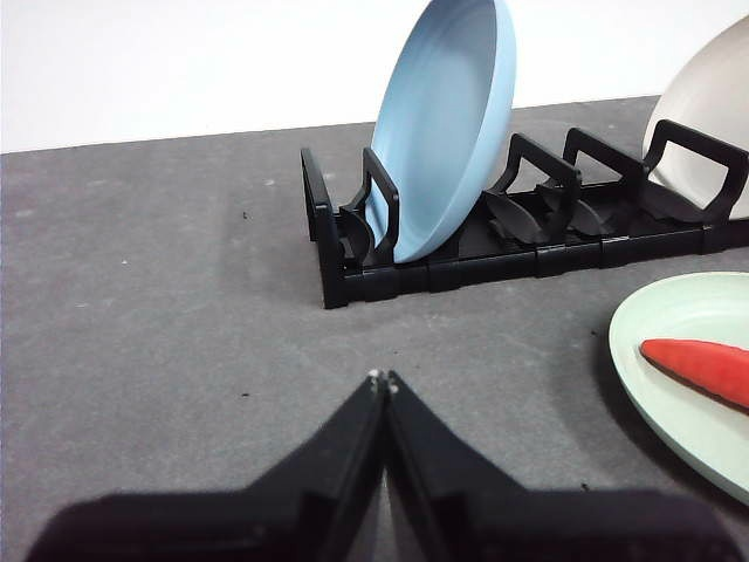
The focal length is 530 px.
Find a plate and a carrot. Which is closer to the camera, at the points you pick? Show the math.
Plate: pixel (442, 120), depth ≈ 39.9 cm
Carrot: pixel (716, 368), depth ≈ 27.7 cm
Compare the depths: 27.7 < 39.9
Closer: carrot
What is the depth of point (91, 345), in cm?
33.7
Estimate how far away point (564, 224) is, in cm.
39.1
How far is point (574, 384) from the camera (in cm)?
30.0
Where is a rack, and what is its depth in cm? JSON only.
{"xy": [638, 217], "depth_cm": 46.6}
